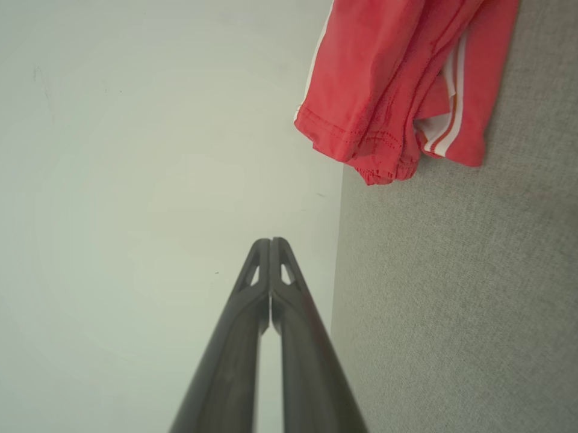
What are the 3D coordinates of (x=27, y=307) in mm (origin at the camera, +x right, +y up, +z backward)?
(-598, -206, -634)

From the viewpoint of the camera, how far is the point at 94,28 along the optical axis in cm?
52.6

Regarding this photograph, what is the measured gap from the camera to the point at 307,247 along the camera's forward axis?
0.664 meters

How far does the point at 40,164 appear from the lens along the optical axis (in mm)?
594

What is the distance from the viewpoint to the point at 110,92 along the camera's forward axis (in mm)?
556

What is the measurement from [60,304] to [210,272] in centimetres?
37.9

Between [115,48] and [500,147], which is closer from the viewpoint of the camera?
[500,147]

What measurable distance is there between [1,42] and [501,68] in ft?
2.554

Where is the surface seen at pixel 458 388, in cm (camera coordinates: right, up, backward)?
(11.3, -11.4, -18.8)

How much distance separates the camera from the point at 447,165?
217mm

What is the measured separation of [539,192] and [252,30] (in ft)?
1.733

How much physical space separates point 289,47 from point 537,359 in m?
0.556

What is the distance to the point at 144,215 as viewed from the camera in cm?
62.7

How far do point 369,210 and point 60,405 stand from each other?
92.7 centimetres

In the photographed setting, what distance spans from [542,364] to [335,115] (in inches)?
8.26

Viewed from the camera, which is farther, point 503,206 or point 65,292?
point 65,292

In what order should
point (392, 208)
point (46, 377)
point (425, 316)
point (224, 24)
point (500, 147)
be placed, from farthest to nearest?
point (46, 377) > point (224, 24) > point (392, 208) > point (425, 316) > point (500, 147)

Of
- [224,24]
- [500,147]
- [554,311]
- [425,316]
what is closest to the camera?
[554,311]

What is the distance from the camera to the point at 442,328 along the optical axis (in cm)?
20.9

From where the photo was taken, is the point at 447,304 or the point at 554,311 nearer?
the point at 554,311

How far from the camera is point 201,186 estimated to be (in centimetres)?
61.2

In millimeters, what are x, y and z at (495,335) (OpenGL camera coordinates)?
(116, -67, -162)

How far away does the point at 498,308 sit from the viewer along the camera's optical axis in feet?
0.528
